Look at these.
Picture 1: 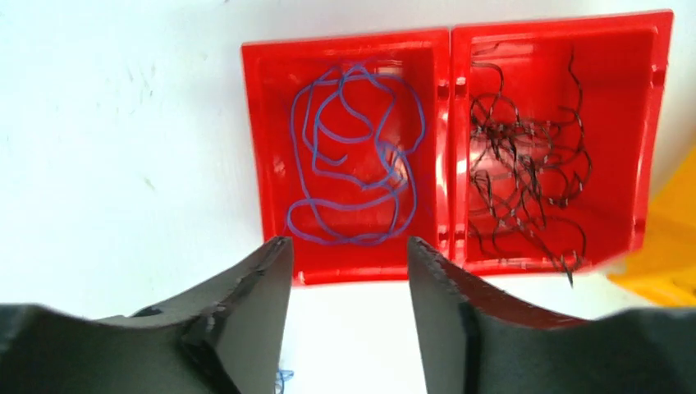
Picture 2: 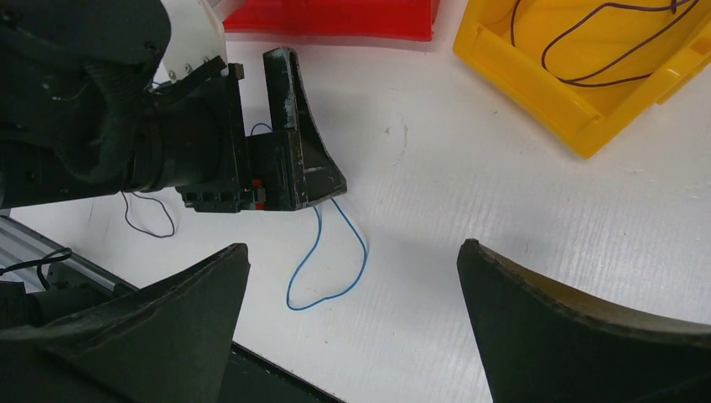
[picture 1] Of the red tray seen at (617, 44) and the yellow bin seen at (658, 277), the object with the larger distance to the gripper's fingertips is the yellow bin.
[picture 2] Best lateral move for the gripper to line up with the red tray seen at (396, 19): right.
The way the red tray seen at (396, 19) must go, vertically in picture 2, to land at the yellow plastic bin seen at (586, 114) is down.
